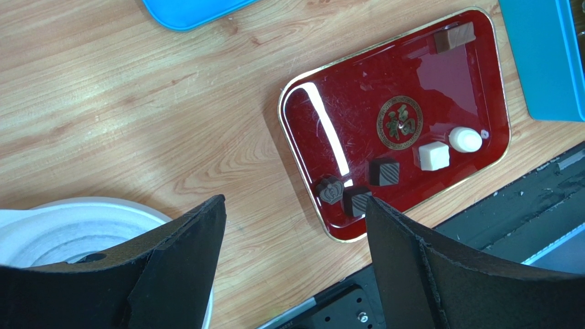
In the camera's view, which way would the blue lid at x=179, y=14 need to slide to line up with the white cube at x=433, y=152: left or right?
right
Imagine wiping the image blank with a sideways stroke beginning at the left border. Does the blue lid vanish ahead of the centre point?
yes
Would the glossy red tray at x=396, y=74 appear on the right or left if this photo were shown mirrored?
left
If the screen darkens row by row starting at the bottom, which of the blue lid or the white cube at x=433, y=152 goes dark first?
the white cube
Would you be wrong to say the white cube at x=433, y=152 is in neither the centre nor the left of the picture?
no
